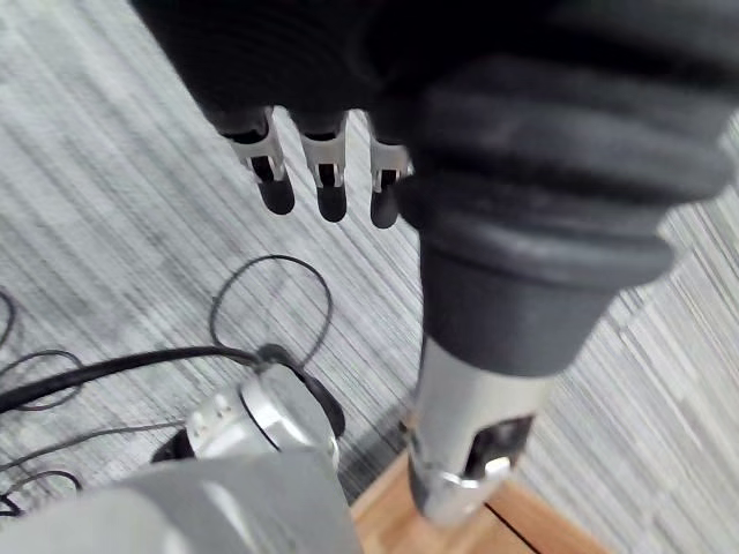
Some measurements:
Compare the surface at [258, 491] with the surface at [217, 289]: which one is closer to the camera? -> the surface at [258, 491]
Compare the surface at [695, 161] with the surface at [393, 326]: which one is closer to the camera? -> the surface at [695, 161]
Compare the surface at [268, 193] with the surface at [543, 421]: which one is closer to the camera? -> the surface at [268, 193]
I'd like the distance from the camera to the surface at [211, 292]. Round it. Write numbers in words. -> fifty-two centimetres
